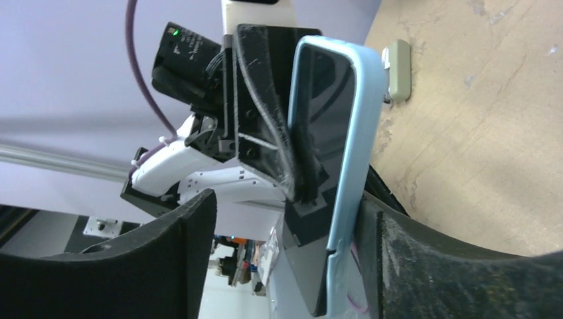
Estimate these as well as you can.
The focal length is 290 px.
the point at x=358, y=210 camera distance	13 cm
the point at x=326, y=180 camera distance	14 cm
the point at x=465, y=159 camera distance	32 cm
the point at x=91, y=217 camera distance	110 cm
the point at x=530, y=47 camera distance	27 cm
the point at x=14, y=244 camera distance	289 cm
